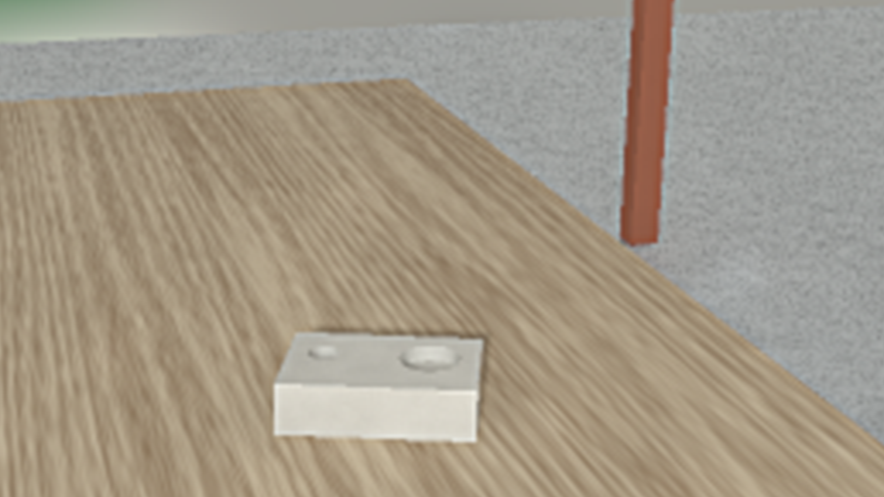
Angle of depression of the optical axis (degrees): 21
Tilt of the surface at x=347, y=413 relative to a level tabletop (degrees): 90
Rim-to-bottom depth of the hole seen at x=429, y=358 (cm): 0.8
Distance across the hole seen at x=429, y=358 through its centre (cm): 2.7
